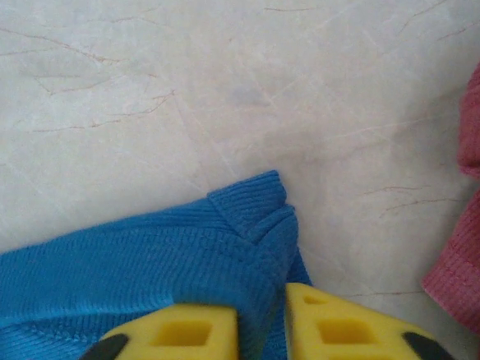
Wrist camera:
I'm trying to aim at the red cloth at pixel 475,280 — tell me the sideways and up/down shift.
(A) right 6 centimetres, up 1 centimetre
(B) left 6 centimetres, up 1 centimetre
(A) right 6 centimetres, up 1 centimetre
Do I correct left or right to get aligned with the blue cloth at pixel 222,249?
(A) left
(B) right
(A) left
